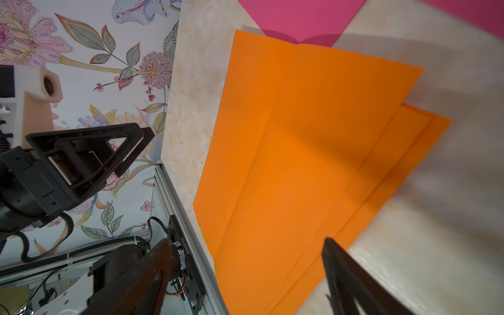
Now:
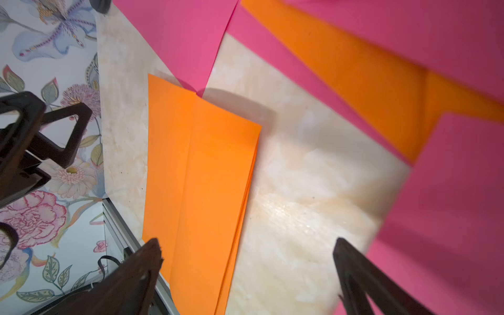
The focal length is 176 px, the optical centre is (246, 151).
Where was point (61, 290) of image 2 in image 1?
[112, 235]
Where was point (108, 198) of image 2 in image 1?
[161, 164]
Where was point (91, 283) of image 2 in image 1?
[134, 236]
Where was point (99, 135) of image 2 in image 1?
[164, 104]
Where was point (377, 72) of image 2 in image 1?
out of view
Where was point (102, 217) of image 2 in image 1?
[153, 180]
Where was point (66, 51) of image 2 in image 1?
[152, 18]
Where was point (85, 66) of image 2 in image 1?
[164, 35]
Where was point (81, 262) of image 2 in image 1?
[130, 216]
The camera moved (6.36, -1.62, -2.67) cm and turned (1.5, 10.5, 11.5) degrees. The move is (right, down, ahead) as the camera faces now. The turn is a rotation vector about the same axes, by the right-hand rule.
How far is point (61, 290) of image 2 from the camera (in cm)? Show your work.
Same point in image 1: (112, 235)
Lens distortion: small, but non-square pixels can throw off triangulation
Depth by eye ≈ 55.1 cm
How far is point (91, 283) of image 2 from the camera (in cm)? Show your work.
Same point in image 1: (134, 236)
Lens distortion: small, but non-square pixels can throw off triangulation
Depth by eye ≈ 60.8 cm
